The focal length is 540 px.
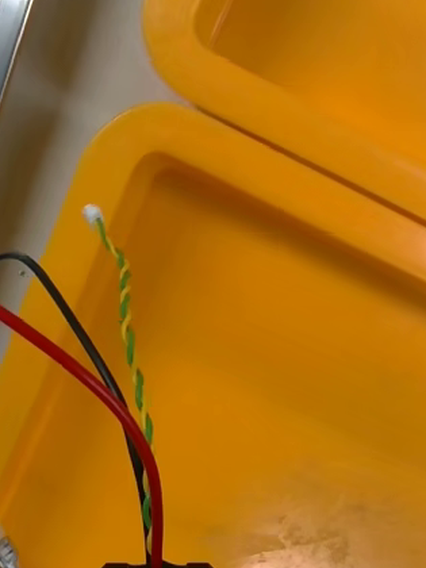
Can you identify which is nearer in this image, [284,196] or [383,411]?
[284,196]

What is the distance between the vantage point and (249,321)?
25.1cm

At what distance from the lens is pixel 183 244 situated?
242 mm

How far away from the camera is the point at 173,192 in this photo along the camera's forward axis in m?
0.24

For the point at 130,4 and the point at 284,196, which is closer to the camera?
the point at 284,196

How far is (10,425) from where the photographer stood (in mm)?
189

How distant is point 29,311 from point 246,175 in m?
0.09

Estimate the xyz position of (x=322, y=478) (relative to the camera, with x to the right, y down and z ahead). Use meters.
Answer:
(0.055, 0.098, 0.270)

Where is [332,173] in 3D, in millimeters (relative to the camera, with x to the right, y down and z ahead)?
(37, -34, 175)

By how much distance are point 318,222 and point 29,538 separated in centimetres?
22.9

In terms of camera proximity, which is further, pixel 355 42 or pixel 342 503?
pixel 342 503

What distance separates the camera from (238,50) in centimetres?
22.5

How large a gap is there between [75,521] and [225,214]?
0.18 metres

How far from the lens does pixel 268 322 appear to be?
25.1cm

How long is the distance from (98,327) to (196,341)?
0.05 meters

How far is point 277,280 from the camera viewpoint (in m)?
0.25

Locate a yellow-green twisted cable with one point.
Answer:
(123, 321)

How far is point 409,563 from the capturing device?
0.28 metres
